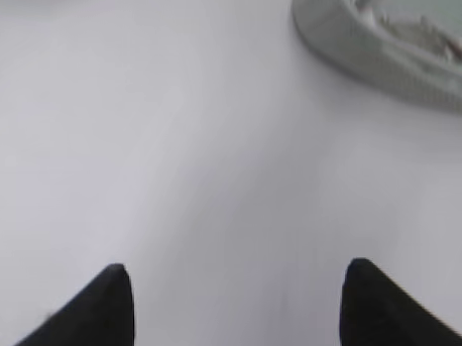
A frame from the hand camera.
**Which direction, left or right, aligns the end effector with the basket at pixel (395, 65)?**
I'm going with right.

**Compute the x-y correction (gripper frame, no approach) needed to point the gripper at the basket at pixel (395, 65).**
Move the gripper 0.072 meters right and 0.034 meters up.

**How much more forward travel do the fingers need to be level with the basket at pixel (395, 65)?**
That'd be 0.127 meters.

